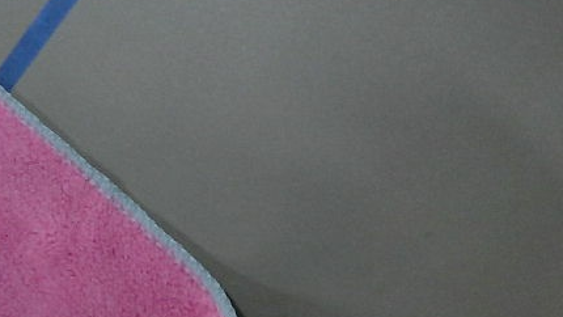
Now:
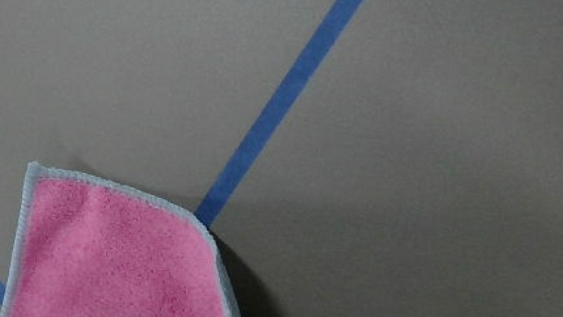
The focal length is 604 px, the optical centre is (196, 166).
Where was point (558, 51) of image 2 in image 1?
out of view
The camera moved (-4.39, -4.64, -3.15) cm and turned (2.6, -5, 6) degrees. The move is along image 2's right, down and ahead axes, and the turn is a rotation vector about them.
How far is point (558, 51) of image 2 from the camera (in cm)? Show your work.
Match in image 1: out of view, so can't triangulate
Depth ≈ 23.0 cm
